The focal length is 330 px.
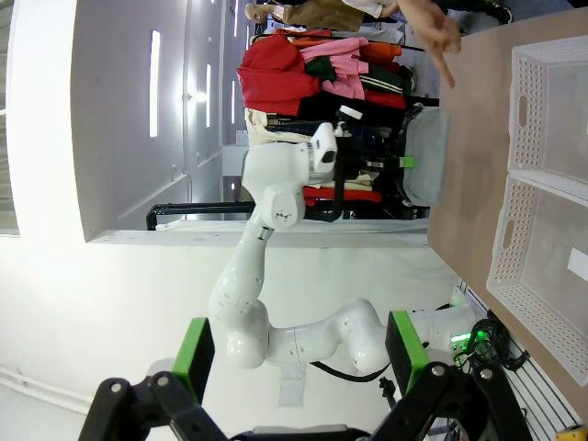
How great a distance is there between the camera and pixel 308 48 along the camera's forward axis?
5.329 feet

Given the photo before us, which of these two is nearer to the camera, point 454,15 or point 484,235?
point 484,235

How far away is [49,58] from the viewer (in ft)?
4.642

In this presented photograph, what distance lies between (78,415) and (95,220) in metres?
1.753

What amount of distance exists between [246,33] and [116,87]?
190.87 inches

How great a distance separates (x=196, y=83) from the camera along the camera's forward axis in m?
4.238

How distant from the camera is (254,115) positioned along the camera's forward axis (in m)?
1.884

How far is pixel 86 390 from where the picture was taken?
206.6cm

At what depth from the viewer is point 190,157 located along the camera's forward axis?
427.5 centimetres

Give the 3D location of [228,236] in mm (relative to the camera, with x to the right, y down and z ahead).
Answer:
(-420, 54, 1973)

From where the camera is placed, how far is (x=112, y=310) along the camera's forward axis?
1.886m

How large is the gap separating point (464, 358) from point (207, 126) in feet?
16.402

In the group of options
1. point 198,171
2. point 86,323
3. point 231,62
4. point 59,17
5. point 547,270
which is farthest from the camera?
point 231,62

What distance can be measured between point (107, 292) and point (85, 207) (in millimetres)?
565

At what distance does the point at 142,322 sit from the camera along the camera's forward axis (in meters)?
1.909

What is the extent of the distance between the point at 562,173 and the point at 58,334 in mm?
2809

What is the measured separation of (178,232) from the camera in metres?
2.038

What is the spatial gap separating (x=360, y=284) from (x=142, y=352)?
1.494 metres

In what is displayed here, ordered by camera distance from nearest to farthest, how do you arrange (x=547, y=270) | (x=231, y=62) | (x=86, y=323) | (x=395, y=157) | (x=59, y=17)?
(x=547, y=270) → (x=395, y=157) → (x=59, y=17) → (x=86, y=323) → (x=231, y=62)

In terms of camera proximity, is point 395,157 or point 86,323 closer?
point 395,157

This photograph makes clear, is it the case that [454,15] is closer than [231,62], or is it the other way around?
[454,15]

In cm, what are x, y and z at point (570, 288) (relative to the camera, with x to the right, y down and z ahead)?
(41.9, 9.3, 38.6)

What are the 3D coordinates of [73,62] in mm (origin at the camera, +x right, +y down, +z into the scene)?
(-1357, -996, 1513)
